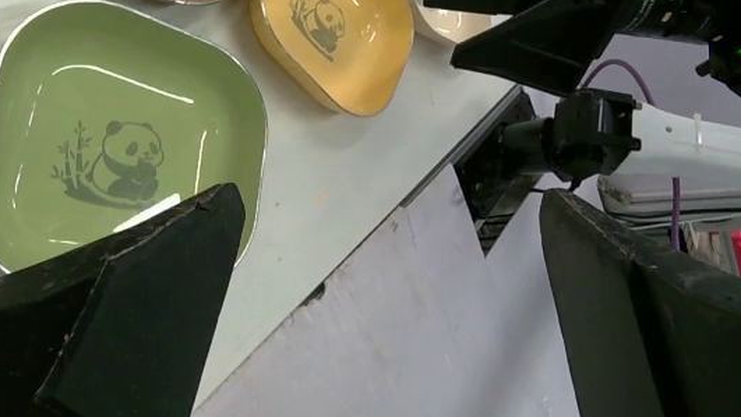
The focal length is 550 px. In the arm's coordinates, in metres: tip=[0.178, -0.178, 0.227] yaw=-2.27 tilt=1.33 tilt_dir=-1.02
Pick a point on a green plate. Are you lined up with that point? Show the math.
Green plate: pixel (119, 113)
Going straight down, the gripper lands at: (66, 241)
Offset right in the picture ≈ 0.014 m
Offset up in the picture ≈ 0.072 m
Picture right, in the arm's axes = (cos(yaw), sin(yaw)) = (cos(-2.27), sin(-2.27)) = (-0.644, -0.765)
Picture up, in the arm's axes = (-sin(yaw), cos(yaw)) = (0.765, -0.644)
Move = offset right × picture right + offset up × picture up = 0.014 × (-0.644, -0.765) + 0.072 × (0.765, -0.644) = (0.046, -0.057) m
Goal = tip + move = (0.178, -0.178) + (0.046, -0.057) = (0.224, -0.235) m
Distance to move = √(0.046² + (-0.057)²) = 0.073 m
Lined up (within 0.02 m)? 0.073 ≥ 0.02, so no
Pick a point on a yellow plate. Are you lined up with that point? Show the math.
Yellow plate: pixel (330, 9)
Going straight down, the gripper lands at: (66, 241)
Offset right in the picture ≈ 0.163 m
Offset up in the picture ≈ 0.201 m
Picture right, in the arm's axes = (cos(yaw), sin(yaw)) = (cos(-2.27), sin(-2.27)) = (-0.644, -0.765)
Picture up, in the arm's axes = (-sin(yaw), cos(yaw)) = (0.765, -0.644)
Move = offset right × picture right + offset up × picture up = 0.163 × (-0.644, -0.765) + 0.201 × (0.765, -0.644) = (0.049, -0.254) m
Goal = tip + move = (0.178, -0.178) + (0.049, -0.254) = (0.227, -0.432) m
Distance to move = √(0.049² + (-0.254)²) = 0.259 m
Lined up (within 0.02 m)? 0.259 ≥ 0.02, so no
